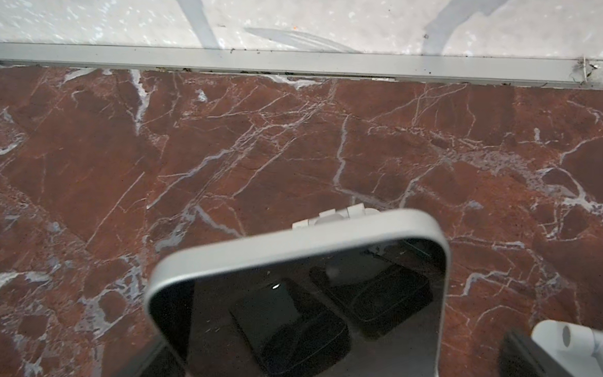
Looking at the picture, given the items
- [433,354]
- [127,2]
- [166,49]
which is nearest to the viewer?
[433,354]

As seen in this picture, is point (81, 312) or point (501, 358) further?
point (81, 312)

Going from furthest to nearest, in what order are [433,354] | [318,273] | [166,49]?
[166,49], [433,354], [318,273]

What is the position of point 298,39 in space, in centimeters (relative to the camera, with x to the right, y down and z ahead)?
(-0.2, -12.4, 29.8)

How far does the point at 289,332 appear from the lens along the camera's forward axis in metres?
0.093

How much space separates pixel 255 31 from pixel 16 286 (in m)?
0.248

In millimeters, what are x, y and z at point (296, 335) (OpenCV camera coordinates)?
(-1, 35, 94)

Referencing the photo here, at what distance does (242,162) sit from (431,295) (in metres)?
0.194

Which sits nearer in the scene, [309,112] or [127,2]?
[309,112]

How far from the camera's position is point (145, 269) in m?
0.253

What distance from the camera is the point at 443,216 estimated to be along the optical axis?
214 mm

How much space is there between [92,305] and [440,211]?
235 millimetres

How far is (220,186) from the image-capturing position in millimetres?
260

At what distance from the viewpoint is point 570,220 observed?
195mm

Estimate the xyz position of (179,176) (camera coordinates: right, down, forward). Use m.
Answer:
(-0.088, -0.010, 0.271)

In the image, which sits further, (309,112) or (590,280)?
(309,112)

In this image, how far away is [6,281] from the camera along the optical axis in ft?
0.904

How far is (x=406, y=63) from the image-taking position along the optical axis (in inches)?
10.74

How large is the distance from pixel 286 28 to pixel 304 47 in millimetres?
22

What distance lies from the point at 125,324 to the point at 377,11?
0.268m

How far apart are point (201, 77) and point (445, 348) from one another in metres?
0.260

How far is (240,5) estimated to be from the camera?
0.920ft

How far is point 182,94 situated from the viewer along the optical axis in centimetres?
29.7
